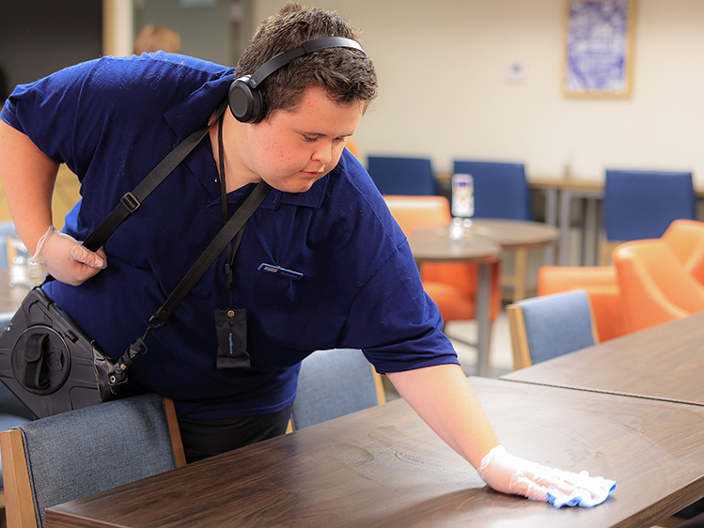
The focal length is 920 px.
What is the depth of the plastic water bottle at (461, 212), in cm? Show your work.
Endpoints: (463, 173), (460, 242)
True size: about 35.0 cm
Size in pixels = sqrt((463 - 460)^2 + (242 - 173)^2) = 69 px
Distance = focal length * true size / size in pixels = 920 * 35.0 / 69 = 466.7 cm
